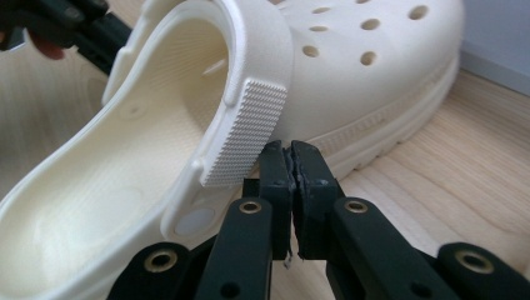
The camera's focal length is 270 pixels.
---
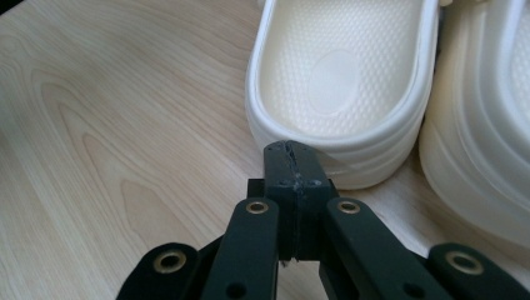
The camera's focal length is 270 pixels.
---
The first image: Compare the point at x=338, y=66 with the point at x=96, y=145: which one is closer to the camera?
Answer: That would be the point at x=338, y=66.
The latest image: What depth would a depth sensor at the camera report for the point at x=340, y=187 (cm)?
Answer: I'd say 12.8 cm.
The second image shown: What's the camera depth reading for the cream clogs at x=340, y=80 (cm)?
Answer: 13.7 cm, roughly.
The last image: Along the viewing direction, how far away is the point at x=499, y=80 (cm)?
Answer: Close to 9.0 cm.
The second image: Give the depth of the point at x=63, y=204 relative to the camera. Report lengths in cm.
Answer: Looks like 17.3 cm.
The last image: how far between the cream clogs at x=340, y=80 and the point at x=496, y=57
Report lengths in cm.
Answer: About 6.1 cm.
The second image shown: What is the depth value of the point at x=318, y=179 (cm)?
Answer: Maybe 8.0 cm.
